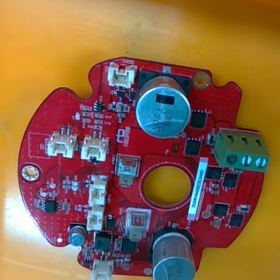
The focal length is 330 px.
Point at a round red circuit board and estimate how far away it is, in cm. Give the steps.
Pixel: (141, 177)
Endpoints: (19, 156), (261, 193)
Size in pixels = sqrt((261 - 19)^2 + (193 - 156)^2) = 245 px
Physical size: about 9.3 cm
Depth = focal length * physical size / size in pixels = 330 * 9.3 / 245 = 12.5 cm
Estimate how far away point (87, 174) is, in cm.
12.2
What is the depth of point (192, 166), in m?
0.124
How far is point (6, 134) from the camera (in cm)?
13.1
